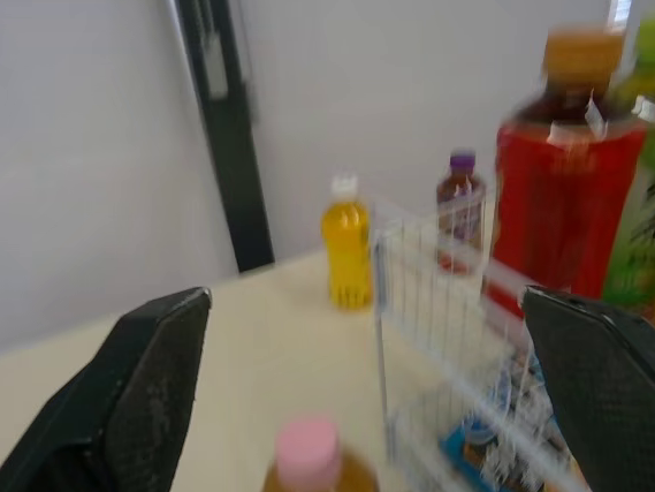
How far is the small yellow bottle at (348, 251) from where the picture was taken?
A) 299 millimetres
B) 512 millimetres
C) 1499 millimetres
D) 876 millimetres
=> B)
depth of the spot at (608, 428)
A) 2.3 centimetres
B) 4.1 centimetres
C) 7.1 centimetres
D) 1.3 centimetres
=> C)
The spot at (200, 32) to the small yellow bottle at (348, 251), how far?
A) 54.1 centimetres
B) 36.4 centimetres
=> B)
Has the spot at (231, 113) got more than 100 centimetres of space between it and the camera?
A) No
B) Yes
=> A)
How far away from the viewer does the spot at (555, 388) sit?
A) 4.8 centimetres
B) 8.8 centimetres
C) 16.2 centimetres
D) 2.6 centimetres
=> B)
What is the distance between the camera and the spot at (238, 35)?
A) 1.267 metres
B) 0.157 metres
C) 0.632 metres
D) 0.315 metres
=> C)
